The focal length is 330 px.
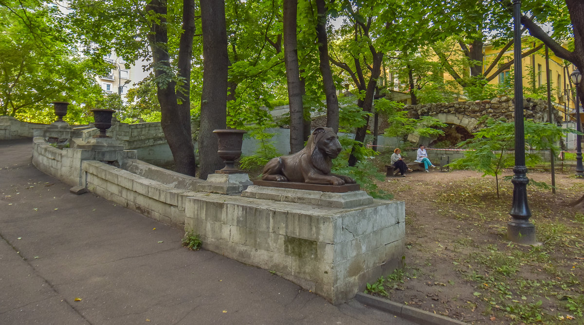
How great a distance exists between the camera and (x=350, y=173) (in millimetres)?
7191

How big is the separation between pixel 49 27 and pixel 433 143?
63.2 feet

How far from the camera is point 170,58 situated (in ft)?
39.4

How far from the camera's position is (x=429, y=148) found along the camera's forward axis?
60.2ft

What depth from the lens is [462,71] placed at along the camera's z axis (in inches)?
839

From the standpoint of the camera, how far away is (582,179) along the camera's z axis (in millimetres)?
11758

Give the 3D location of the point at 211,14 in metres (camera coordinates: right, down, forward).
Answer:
(-2.08, -3.83, 8.48)

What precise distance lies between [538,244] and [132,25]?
1115cm

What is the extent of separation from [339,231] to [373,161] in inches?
532

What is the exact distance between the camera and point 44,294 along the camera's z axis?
354cm

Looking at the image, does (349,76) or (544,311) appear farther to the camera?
(349,76)

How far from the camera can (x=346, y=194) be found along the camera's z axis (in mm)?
4383

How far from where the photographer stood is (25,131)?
17906 mm

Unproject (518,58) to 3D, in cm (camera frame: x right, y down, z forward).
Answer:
(438, -202, 636)

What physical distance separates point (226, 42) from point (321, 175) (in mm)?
5668

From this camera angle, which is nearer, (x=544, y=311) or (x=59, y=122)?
(x=544, y=311)

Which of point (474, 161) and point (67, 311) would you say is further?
point (474, 161)

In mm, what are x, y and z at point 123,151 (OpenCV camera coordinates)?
(-4555, -297, 8891)

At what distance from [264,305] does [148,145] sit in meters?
12.9

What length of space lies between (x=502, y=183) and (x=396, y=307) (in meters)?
9.57

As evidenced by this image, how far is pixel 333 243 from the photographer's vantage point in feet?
11.9

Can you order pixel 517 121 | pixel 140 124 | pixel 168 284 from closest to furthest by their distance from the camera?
pixel 168 284 → pixel 517 121 → pixel 140 124

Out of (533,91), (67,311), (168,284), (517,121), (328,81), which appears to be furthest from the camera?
(533,91)
